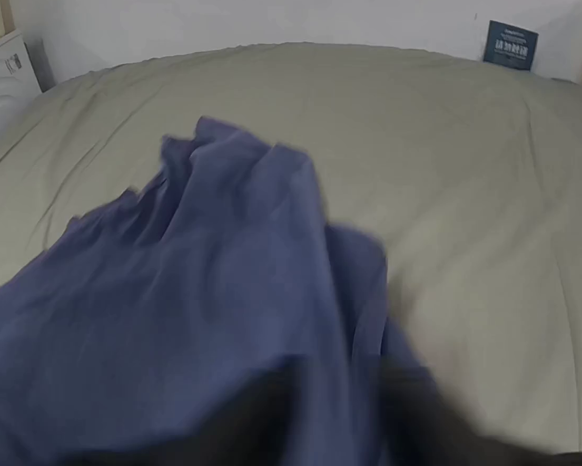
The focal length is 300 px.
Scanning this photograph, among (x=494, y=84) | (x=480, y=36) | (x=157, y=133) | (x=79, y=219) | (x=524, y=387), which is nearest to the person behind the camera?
(x=524, y=387)

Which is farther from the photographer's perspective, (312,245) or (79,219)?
(79,219)

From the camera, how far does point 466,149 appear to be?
318mm

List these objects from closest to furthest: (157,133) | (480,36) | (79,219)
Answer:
(79,219) < (157,133) < (480,36)

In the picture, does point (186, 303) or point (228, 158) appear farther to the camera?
point (228, 158)

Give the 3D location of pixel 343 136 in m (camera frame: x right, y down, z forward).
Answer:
(0.063, -0.120, 0.355)

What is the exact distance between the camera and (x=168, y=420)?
0.557 feet

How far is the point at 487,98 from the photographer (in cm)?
42.2

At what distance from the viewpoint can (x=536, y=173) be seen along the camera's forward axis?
278mm

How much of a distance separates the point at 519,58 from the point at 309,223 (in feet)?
3.188

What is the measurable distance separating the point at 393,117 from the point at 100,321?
41.7 centimetres

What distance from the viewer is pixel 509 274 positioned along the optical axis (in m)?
0.205

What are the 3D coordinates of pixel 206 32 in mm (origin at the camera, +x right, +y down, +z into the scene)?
(-308, -665, 843)

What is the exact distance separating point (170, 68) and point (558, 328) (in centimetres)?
91.4

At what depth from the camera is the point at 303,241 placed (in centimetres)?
23.7

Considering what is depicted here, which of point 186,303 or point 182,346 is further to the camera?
point 186,303

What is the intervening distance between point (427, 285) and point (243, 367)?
5.80 inches

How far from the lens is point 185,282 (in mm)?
231

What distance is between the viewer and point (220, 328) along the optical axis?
0.670ft

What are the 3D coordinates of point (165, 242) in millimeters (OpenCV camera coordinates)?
(-115, 9, 259)

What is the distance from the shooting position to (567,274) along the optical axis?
191 millimetres

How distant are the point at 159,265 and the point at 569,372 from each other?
34.5 cm

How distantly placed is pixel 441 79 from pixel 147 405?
655 millimetres
